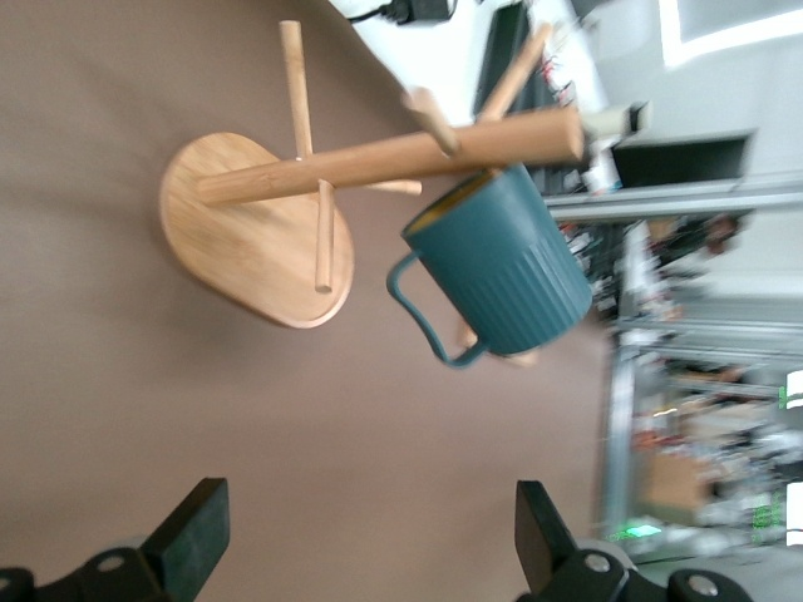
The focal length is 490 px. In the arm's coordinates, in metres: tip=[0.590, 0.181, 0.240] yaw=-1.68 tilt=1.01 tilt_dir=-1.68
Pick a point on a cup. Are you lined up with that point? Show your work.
Cup: pixel (489, 241)
Spot straight below the gripper: (47, 394)
Offset right in the picture ≈ 0.112 m
Offset up in the picture ≈ 0.087 m
Picture right, in the arm's axes = (cos(yaw), sin(yaw)) = (cos(-1.68), sin(-1.68)) = (-0.109, -0.994)
Picture up, in the arm's axes = (-sin(yaw), cos(yaw)) = (0.994, -0.109)
Move = offset right × picture right + offset up × picture up = 0.112 × (-0.109, -0.994) + 0.087 × (0.994, -0.109) = (0.074, -0.121) m
Goal = tip + move = (0.590, 0.181) + (0.074, -0.121) = (0.664, 0.060) m
Length of the move = √(0.074² + (-0.121)²) = 0.142 m
Lined up (within 0.02 m)? 0.142 ≥ 0.02, so no
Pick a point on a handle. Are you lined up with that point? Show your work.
Handle: pixel (467, 358)
Spot straight below the gripper: (47, 394)
Offset right in the picture ≈ 0.141 m
Offset up in the picture ≈ 0.017 m
Picture right, in the arm's axes = (cos(yaw), sin(yaw)) = (cos(-1.68), sin(-1.68)) = (-0.109, -0.994)
Picture up, in the arm's axes = (-sin(yaw), cos(yaw)) = (0.994, -0.109)
Move = offset right × picture right + offset up × picture up = 0.141 × (-0.109, -0.994) + 0.017 × (0.994, -0.109) = (0.002, -0.142) m
Goal = tip + move = (0.590, 0.181) + (0.002, -0.142) = (0.592, 0.039) m
Length of the move = √(0.002² + (-0.142)²) = 0.142 m
Lined up (within 0.02 m)? 0.142 ≥ 0.02, so no
